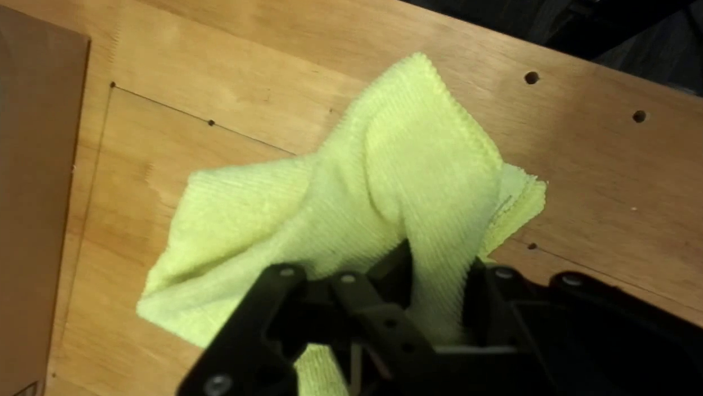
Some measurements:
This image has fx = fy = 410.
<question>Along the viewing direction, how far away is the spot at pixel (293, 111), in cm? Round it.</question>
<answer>roughly 35 centimeters</answer>
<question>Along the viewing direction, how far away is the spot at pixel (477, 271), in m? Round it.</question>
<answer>roughly 0.13 meters</answer>
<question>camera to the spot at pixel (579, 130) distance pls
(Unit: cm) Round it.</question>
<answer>roughly 31 centimeters</answer>
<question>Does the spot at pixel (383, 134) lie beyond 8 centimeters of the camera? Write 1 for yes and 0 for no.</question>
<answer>1</answer>
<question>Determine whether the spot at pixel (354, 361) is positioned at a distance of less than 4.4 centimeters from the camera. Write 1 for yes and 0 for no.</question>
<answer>0</answer>
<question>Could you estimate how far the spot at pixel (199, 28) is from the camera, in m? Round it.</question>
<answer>roughly 0.36 meters</answer>
